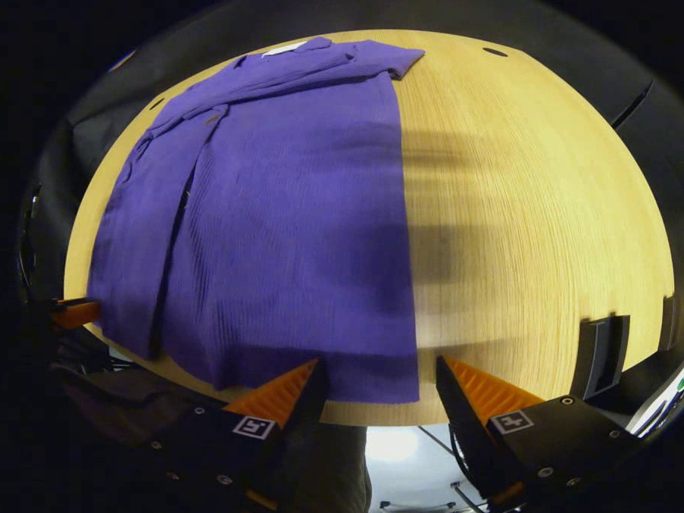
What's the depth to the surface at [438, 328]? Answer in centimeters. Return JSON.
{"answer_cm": 13.1}
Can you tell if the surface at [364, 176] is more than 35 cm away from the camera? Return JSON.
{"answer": false}
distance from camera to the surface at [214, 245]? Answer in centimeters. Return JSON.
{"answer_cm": 15.7}
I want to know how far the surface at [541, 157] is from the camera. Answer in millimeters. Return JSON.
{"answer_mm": 146}
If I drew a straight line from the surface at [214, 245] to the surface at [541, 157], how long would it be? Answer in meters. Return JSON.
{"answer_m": 0.283}
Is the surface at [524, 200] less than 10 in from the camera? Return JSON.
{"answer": true}
